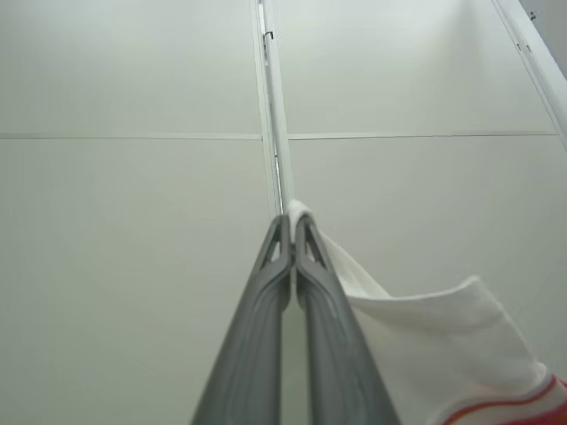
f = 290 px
[INFO] distance from camera to the point at 452,213: 0.82 meters.
[INFO] distance from camera to the point at 164,119: 0.79 meters.
[INFO] distance from camera to the point at 153,55: 0.85 meters.
[INFO] distance from camera to the point at 74,46: 0.82 meters.
[INFO] distance from camera to the point at 152,27: 0.88 meters.
[INFO] distance from camera to the point at 564,36: 1.04 meters.
[INFO] the point at 386,165 depth: 0.84 meters.
[INFO] spatial distance the point at 386,165 to the point at 152,27: 0.84 meters.
